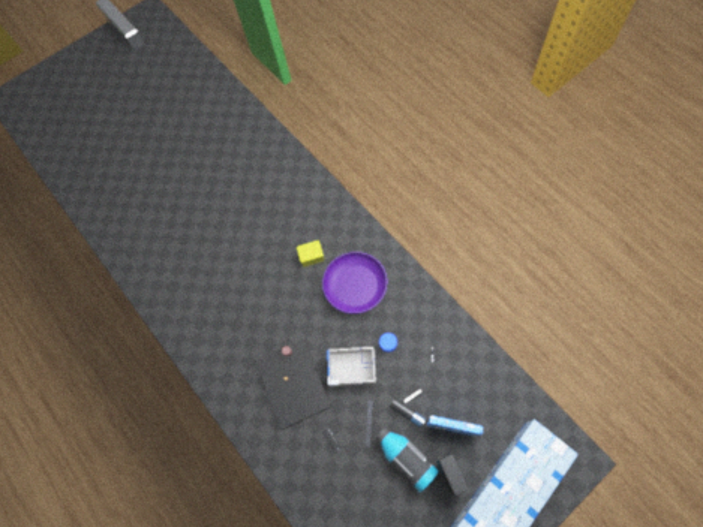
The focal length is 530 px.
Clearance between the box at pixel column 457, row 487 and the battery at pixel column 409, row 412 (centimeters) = 7
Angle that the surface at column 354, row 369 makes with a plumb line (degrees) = 90
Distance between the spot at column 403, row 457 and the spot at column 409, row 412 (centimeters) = 9
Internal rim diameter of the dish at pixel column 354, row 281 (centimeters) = 13
